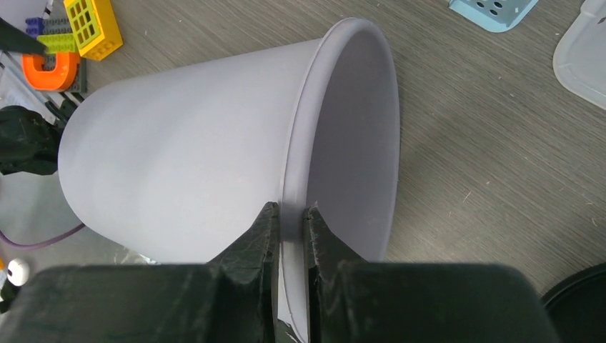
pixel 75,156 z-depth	26.5 cm
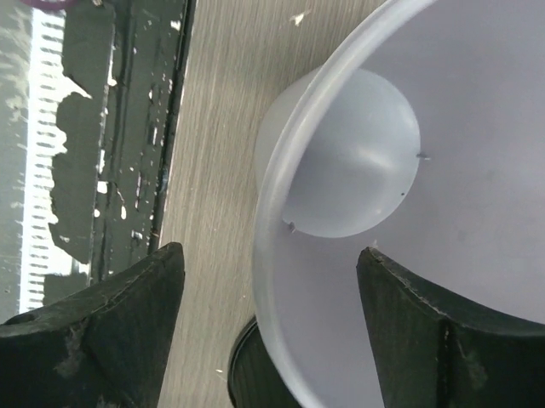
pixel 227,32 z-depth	36.2 cm
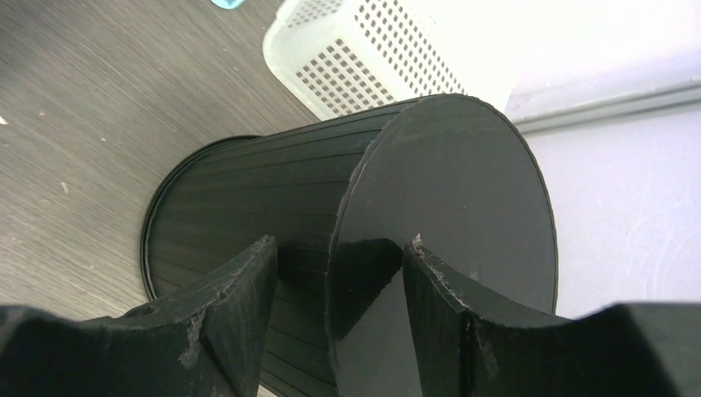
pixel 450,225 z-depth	17.0 cm
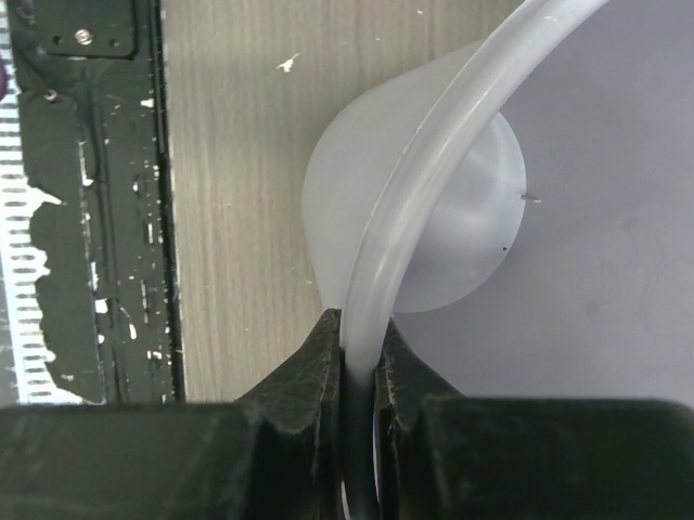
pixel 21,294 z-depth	40.3 cm
